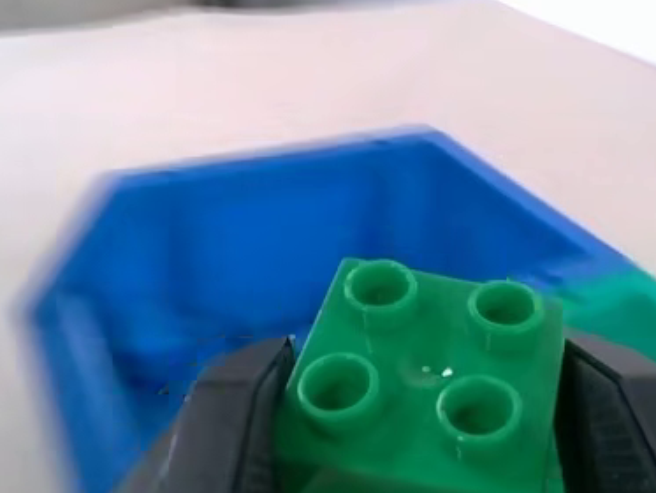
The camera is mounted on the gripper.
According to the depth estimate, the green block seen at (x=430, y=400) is 3.2 inches from the camera.
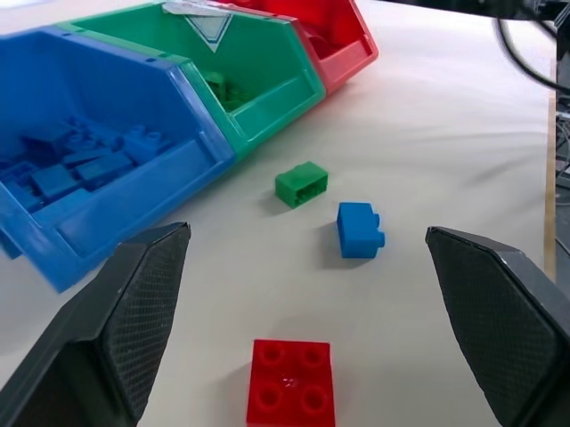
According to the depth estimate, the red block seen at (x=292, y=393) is 4.9 inches from the camera.
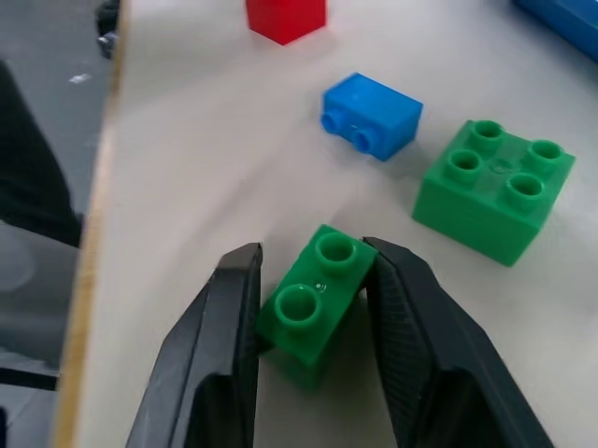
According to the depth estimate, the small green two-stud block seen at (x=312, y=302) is 3.1 inches from the camera.
